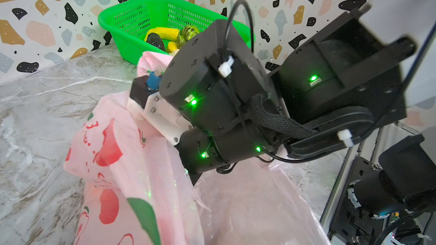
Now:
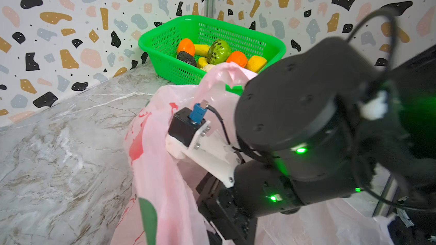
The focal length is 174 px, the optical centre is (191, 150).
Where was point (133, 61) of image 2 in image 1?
[95, 41]
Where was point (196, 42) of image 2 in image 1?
[166, 25]
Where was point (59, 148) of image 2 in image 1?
[1, 140]
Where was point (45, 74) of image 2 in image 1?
out of view
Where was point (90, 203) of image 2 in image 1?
[41, 203]
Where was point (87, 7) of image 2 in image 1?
out of view
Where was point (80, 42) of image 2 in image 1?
[24, 12]
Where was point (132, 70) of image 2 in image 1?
[94, 52]
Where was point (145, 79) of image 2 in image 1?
[108, 62]
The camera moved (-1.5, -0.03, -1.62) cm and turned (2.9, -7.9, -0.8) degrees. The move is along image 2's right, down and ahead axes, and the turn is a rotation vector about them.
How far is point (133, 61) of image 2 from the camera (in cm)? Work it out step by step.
In image 1: (95, 41)
Lens distortion: small, but non-square pixels can throw off triangulation
Depth ≈ 61.8 cm
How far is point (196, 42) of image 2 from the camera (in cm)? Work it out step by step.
In image 1: (166, 25)
Lens distortion: small, but non-square pixels can throw off triangulation
Depth ≈ 63.0 cm
